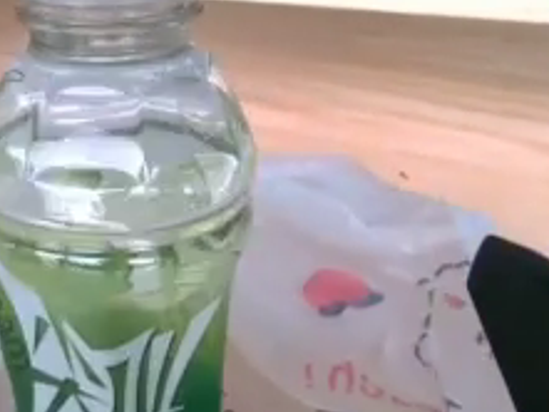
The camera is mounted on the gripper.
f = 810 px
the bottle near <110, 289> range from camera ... 7.4 inches.
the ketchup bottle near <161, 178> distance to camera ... Ketchup bottle not visible.
